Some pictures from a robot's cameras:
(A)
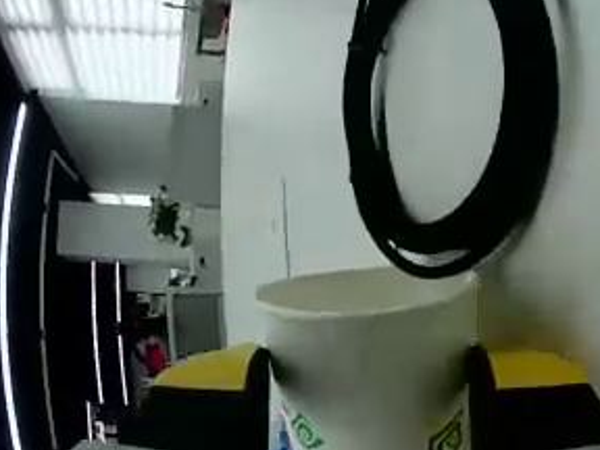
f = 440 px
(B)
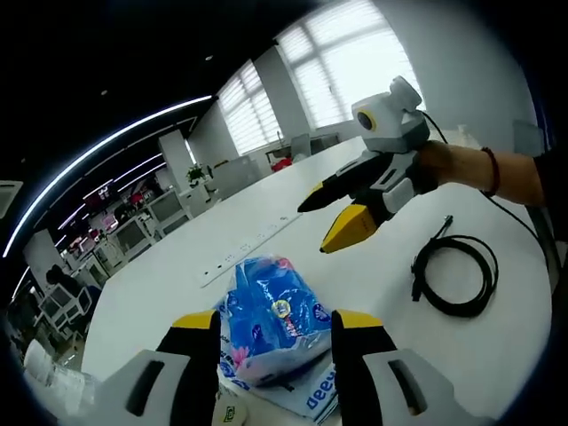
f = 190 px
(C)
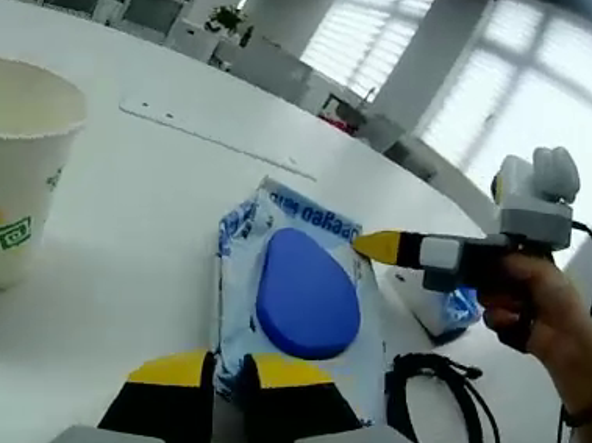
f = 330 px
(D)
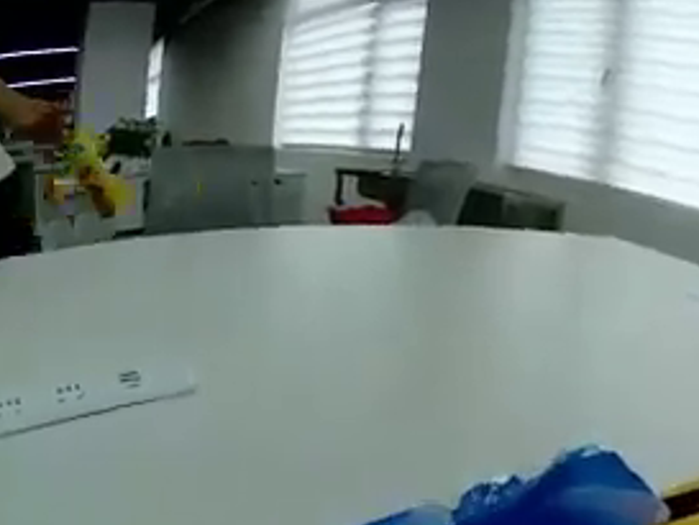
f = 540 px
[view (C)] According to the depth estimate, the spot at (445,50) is 257.6 cm from the camera.
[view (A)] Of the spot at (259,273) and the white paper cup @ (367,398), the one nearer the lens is the white paper cup @ (367,398).
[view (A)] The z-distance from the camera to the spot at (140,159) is 614.5 cm.
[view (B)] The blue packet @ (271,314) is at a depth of 15.7 cm.
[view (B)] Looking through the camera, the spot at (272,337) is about 13.0 cm away.
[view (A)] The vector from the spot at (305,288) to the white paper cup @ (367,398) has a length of 5.7 cm.
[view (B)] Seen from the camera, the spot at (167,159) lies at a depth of 482.9 cm.
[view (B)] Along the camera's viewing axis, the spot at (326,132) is 244.9 cm out.
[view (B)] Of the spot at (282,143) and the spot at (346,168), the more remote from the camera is the spot at (282,143).
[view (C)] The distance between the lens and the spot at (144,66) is 50.4 cm.
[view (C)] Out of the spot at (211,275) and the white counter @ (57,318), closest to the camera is the white counter @ (57,318).
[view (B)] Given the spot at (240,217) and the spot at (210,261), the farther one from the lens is the spot at (240,217).
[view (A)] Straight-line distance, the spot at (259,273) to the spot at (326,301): 39.3 cm.
